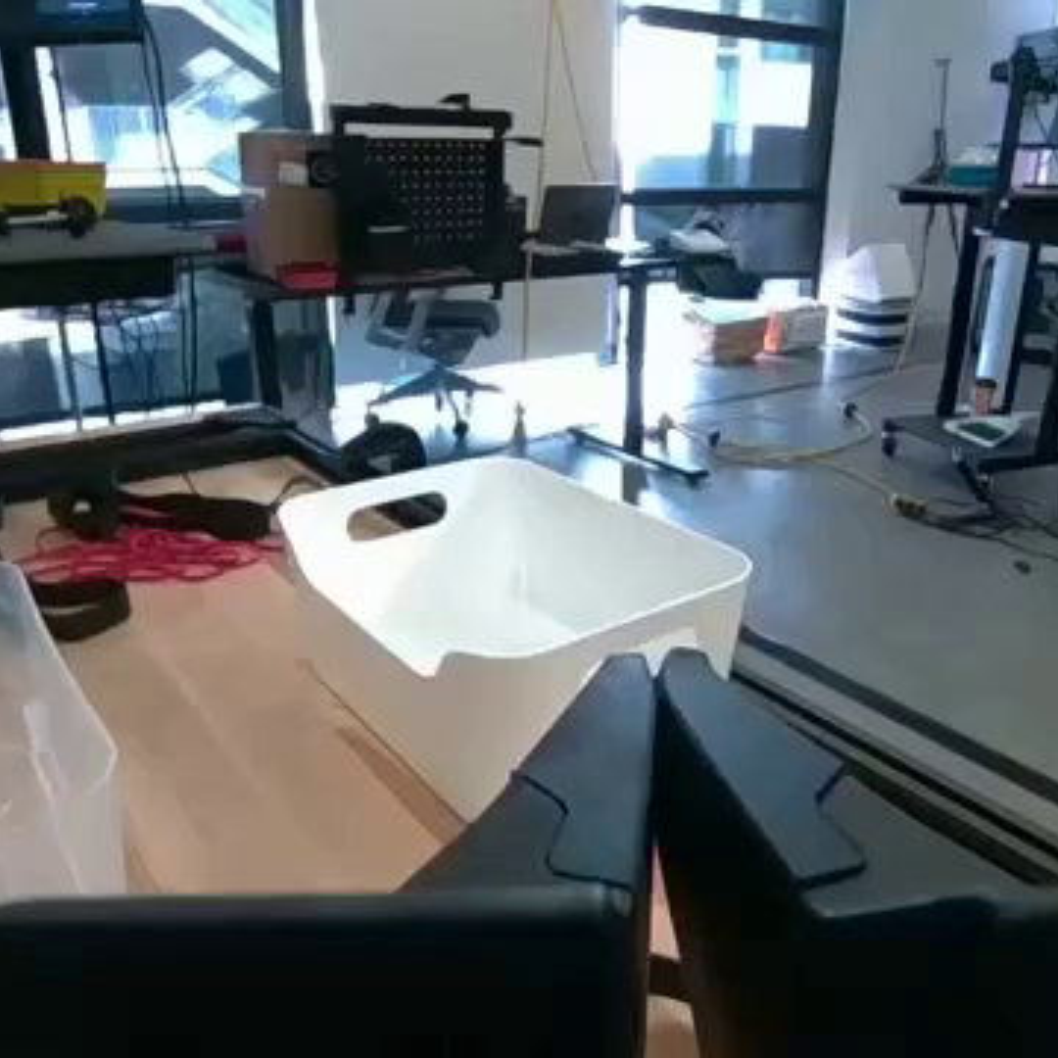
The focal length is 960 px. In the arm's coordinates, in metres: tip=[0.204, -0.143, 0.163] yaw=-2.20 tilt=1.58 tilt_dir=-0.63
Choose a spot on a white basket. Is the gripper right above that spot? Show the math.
White basket: pixel (471, 612)
Going straight down, the gripper lands: below the image
Gap right in the image ≈ -0.061 m
Gap up in the image ≈ 0.371 m
Image right, in the arm's axes = (cos(yaw), sin(yaw)) = (cos(-2.20), sin(-2.20)) = (-0.589, -0.808)
Image up, in the arm's axes = (-sin(yaw), cos(yaw)) = (0.808, -0.589)
Move = gap right × image right + gap up × image up = -0.061 × (-0.589, -0.808) + 0.371 × (0.808, -0.589) = (0.336, -0.169) m
New position = tip + move = (0.204, -0.143) + (0.336, -0.169) = (0.540, -0.312) m
Distance to move = √(0.336² + (-0.169)²) = 0.376 m
Lined up (within 0.02 m)? 0.376 ≥ 0.02, so no
